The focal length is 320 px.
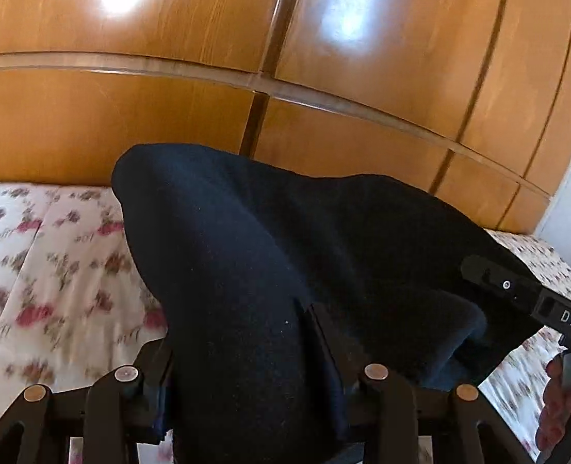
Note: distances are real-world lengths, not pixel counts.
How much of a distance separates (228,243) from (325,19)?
0.340 metres

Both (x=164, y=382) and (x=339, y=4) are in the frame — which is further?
(x=339, y=4)

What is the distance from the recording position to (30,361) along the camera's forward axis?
0.484ft

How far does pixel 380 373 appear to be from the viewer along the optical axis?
0.077 meters

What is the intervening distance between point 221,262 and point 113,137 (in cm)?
30.2

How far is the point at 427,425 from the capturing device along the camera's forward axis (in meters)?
0.067

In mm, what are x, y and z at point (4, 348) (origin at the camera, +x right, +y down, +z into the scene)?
(-190, 84, 143)

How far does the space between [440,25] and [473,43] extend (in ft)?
0.304

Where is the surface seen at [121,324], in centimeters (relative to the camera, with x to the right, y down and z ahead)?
(-11.8, 6.9, 20.4)

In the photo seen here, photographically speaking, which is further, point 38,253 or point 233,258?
point 38,253

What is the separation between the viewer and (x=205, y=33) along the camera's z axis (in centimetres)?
30.0

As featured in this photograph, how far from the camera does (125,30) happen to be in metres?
0.264

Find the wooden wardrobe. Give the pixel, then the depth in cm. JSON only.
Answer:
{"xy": [164, 20], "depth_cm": 27.5}

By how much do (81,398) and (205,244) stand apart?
0.263ft

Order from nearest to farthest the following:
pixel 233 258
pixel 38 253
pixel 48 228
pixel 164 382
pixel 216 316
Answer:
pixel 164 382, pixel 216 316, pixel 233 258, pixel 38 253, pixel 48 228

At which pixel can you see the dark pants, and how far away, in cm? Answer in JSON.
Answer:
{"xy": [282, 279], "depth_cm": 13.8}

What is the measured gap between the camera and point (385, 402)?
0.215 feet

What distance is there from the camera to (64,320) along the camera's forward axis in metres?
0.184

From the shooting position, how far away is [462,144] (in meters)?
0.537
